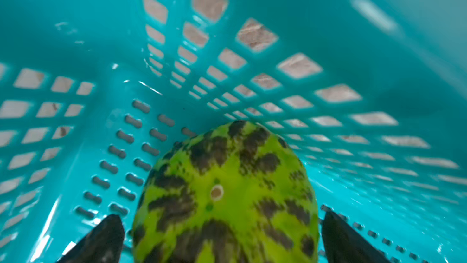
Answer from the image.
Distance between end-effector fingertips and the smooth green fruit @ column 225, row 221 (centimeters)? Close to 2.6 cm.
